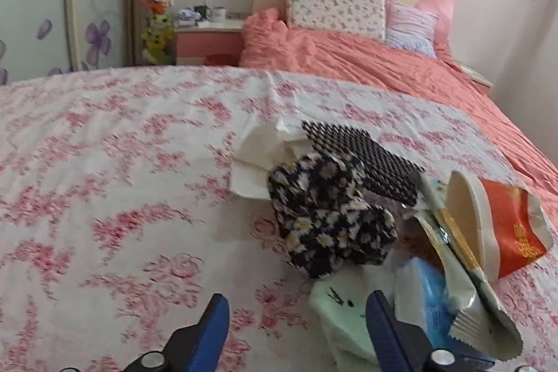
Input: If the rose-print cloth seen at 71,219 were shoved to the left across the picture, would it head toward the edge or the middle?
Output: the edge
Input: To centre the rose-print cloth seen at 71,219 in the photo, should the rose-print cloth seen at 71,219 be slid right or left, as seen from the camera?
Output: right
